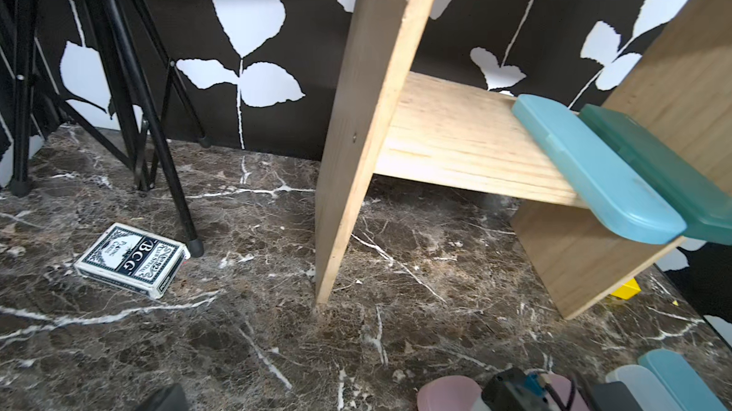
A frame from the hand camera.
1. Before the grasp: does the patterned card box fit within a 10 cm grip aperture? Yes or no?
yes
2. What's the physical length of the patterned card box? A rough figure will do. Reply in plain English.
10 cm, roughly.
3. how far away is the patterned card box from the camera in this shot
A rough figure will do. Reply in plain English.
Around 35 cm.
